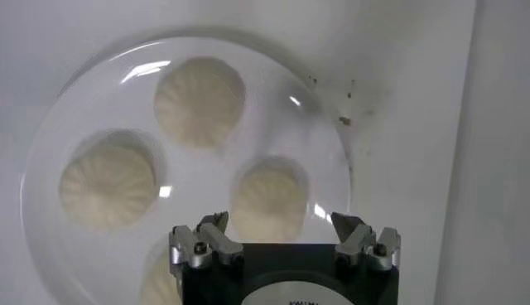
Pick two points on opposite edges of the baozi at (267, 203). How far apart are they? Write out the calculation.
Physical span ≈ 8.2 cm
Edges: (233, 203), (305, 203)
Apparent span = 305 - 233 = 72 px
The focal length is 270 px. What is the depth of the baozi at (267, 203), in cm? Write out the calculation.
Distance from the camera = focal length · physical span / apparent span = 270 · 8.2 / 72 = 30.8 cm
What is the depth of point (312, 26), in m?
0.30
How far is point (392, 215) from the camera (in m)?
0.33
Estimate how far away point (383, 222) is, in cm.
32.8
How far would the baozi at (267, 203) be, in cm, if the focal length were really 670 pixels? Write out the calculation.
Distance from the camera = focal length · physical span / apparent span = 670 · 8.2 / 72 = 76.3 cm
